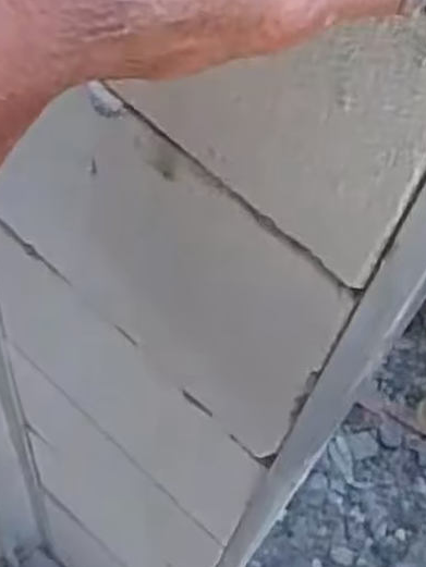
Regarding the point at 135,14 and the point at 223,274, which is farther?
the point at 223,274

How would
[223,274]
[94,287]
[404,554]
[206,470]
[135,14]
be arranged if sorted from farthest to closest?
[404,554]
[206,470]
[94,287]
[223,274]
[135,14]

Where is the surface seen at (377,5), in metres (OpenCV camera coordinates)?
(0.037, -0.062, 0.201)

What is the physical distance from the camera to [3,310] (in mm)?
708

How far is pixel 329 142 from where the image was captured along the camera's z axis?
29.1cm

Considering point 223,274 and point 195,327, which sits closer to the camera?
point 223,274

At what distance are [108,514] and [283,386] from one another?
0.690 meters

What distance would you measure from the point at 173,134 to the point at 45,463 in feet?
2.494

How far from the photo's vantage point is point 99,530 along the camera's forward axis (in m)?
1.083

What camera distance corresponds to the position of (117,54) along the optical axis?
0.652 ft

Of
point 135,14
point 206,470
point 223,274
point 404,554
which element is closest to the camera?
point 135,14

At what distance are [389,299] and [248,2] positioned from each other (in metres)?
0.153

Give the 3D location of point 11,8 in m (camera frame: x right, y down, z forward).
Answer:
(-0.045, -0.061, 0.191)

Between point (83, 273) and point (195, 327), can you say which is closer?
point (195, 327)

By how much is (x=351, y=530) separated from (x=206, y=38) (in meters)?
1.533

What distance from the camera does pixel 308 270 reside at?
34.8 centimetres

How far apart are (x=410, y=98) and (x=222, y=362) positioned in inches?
9.64

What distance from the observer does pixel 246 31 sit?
197 mm

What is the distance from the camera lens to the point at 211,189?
0.364 metres

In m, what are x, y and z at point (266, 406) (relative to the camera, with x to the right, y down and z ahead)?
(0.030, 0.069, 0.460)

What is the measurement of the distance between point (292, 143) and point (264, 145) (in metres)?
0.016

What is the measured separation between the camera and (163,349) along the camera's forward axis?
517 mm

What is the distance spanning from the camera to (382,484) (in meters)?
1.669
